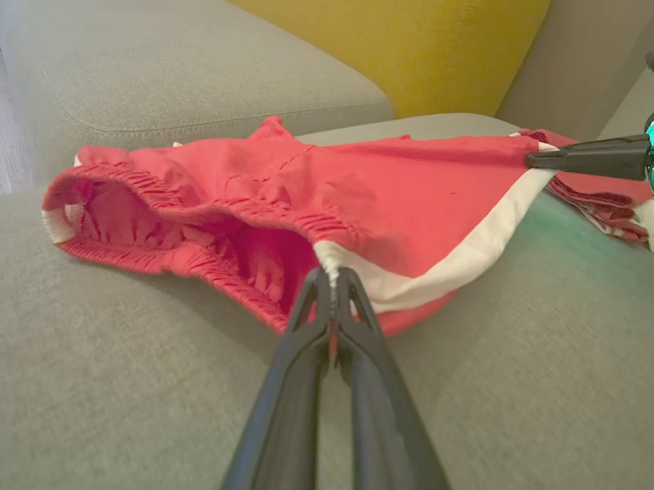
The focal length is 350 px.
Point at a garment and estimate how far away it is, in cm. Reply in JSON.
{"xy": [171, 217], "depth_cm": 16.3}
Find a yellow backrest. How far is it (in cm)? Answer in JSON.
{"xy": [434, 37], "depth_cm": 61.8}
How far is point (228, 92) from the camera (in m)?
0.47
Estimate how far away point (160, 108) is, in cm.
41.8
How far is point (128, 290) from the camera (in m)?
0.17
